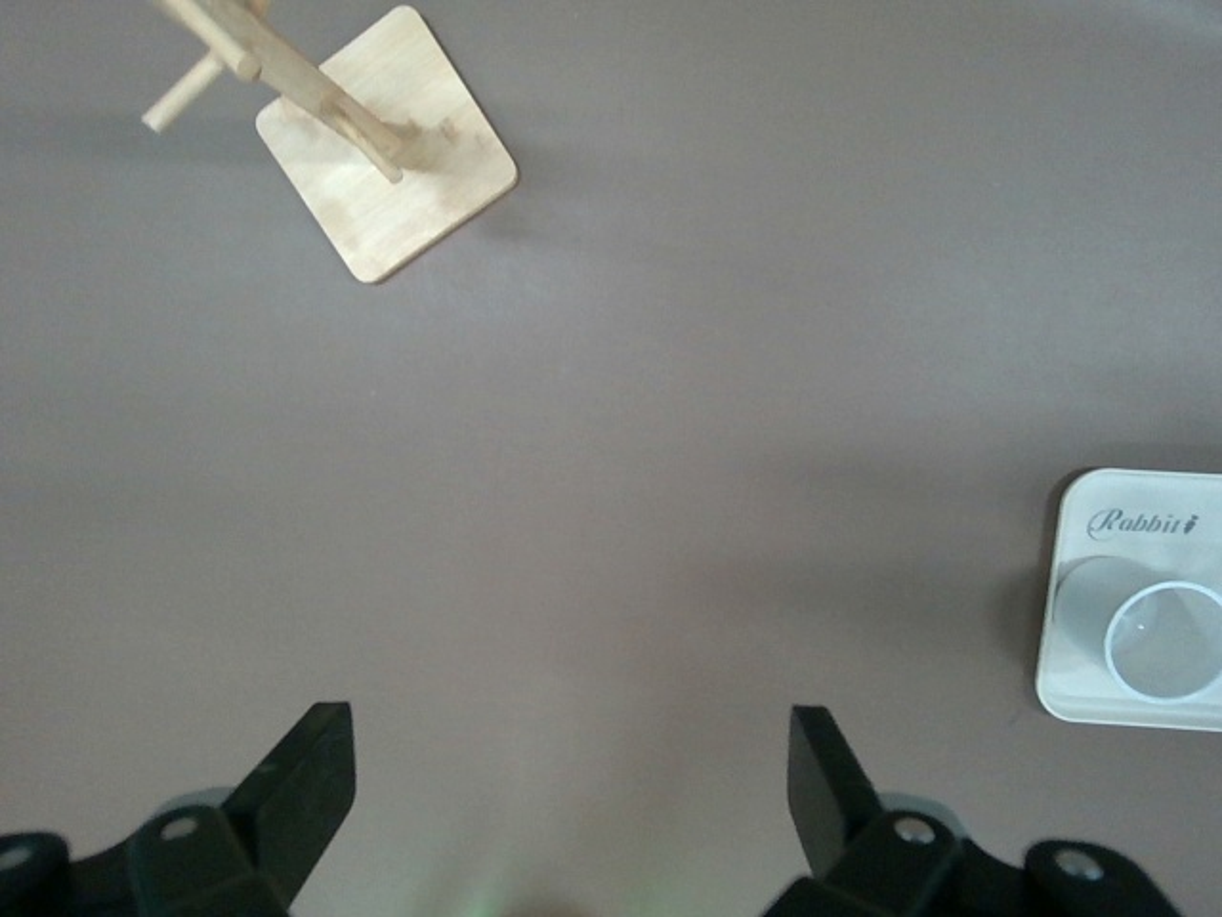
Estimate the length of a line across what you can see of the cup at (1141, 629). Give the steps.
Physical span ≈ 8.6 cm
Endpoints: (1122, 687), (1159, 576)
Apparent span = √((1159 − 1122)² + (687 − 576)²) = 117 px
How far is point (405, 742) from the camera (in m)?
0.68
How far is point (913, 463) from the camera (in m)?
0.61
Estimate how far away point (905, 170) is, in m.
0.58
